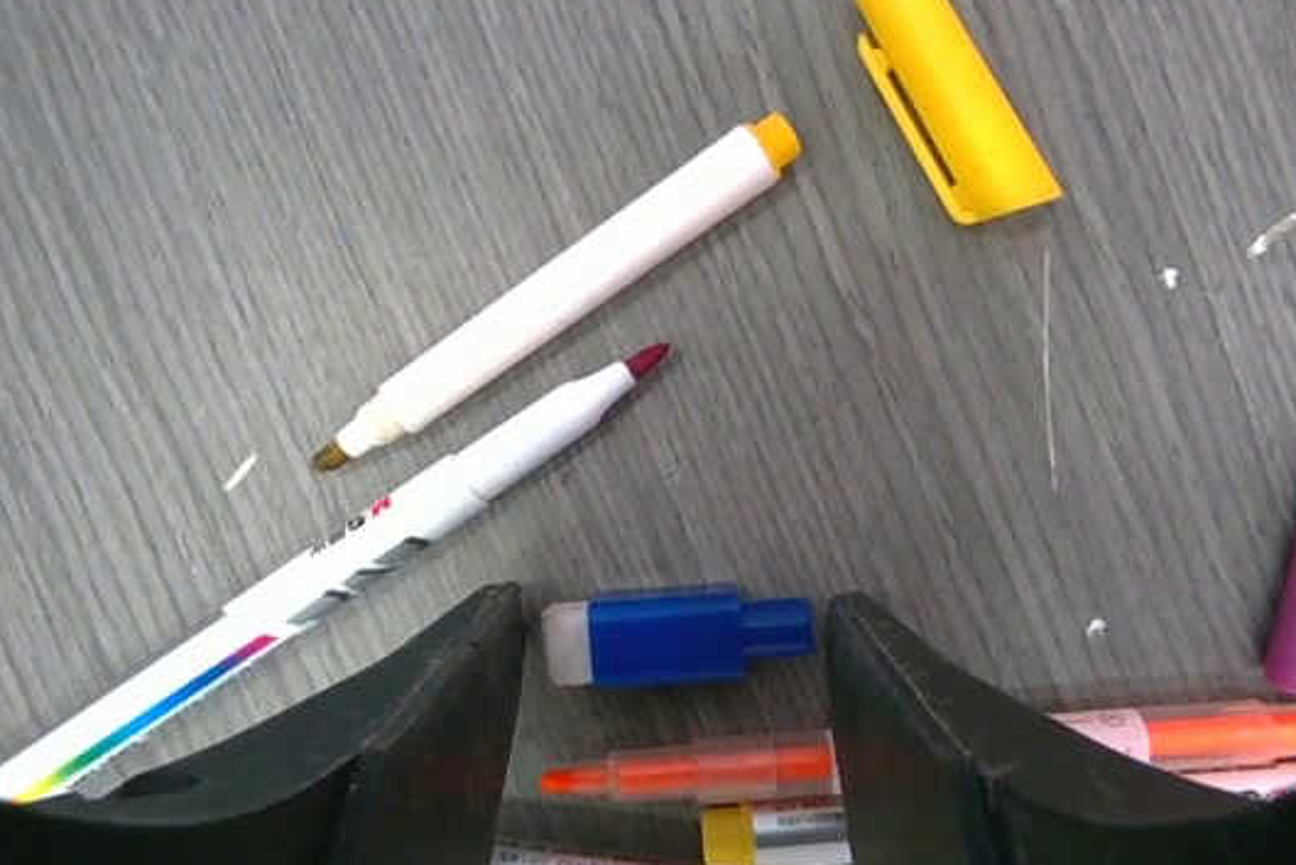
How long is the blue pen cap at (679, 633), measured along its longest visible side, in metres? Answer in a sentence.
The longest visible dimension of the blue pen cap at (679, 633) is 0.04 metres.
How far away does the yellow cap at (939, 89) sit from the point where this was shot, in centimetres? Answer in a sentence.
The yellow cap at (939, 89) has a depth from the camera of 14 centimetres.
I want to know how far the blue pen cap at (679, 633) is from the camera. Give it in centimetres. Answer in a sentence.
Looking through the camera, the blue pen cap at (679, 633) is about 14 centimetres away.
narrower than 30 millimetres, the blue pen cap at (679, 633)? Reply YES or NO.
YES
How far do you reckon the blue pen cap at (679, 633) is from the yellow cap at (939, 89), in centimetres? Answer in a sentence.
The vector from the blue pen cap at (679, 633) to the yellow cap at (939, 89) has a length of 9 centimetres.
